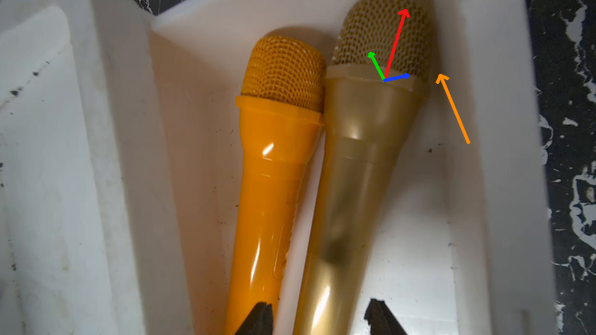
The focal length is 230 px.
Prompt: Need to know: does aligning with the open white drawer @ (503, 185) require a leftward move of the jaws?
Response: No.

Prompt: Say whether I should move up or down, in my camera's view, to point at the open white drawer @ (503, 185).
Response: Up.

